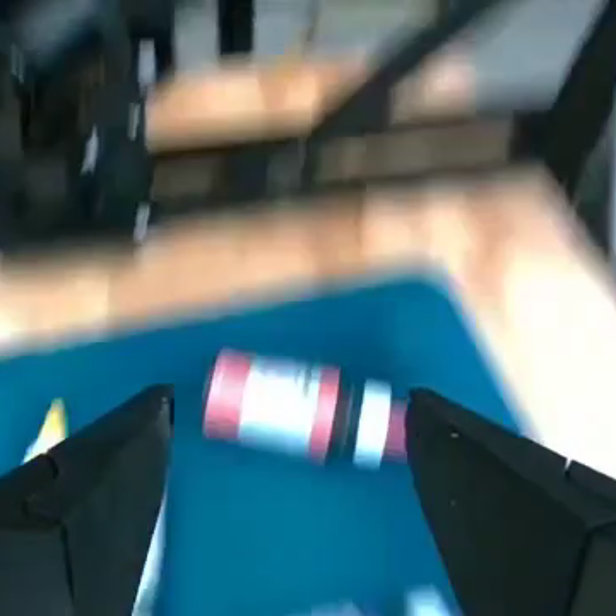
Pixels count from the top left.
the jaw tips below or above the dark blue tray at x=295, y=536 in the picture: above
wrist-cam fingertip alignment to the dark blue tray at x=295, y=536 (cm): 2.0 right; 14.5 down
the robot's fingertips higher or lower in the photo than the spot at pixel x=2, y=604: higher
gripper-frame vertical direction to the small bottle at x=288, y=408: down
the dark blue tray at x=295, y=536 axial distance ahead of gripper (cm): 12.7
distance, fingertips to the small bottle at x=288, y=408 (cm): 16.5
